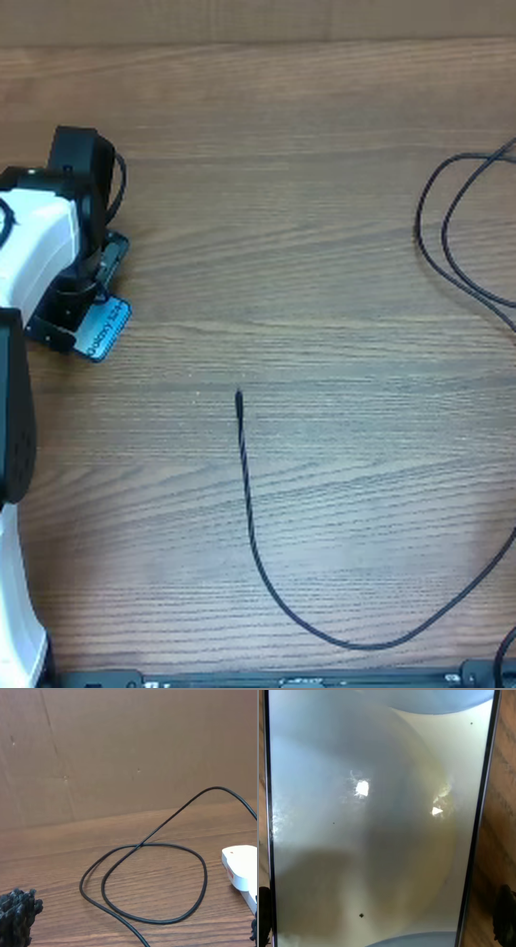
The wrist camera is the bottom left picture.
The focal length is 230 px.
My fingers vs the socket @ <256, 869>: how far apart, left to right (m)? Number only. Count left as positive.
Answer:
-0.138
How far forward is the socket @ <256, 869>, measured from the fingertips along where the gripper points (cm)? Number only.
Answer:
16.9
